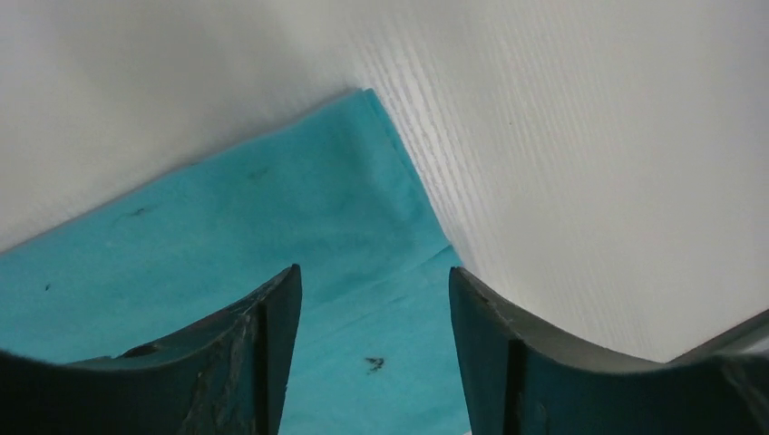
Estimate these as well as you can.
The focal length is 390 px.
The cloth at x=308, y=198: nearer than 100 millimetres to the end effector's fingertips? Write 1 for yes and 0 for no.
Answer:
1
